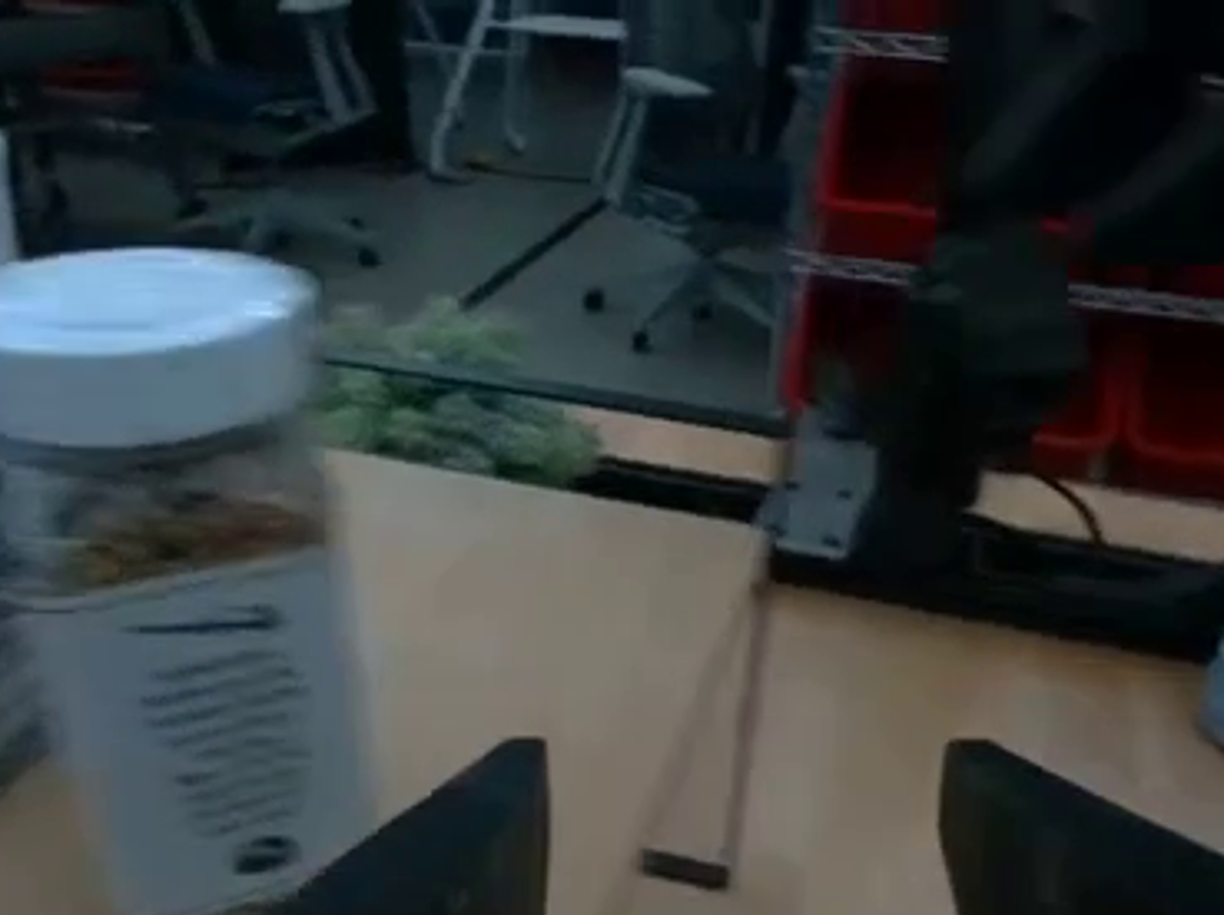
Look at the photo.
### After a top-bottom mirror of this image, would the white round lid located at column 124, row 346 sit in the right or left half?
Left

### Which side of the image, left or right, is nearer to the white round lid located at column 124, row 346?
Left

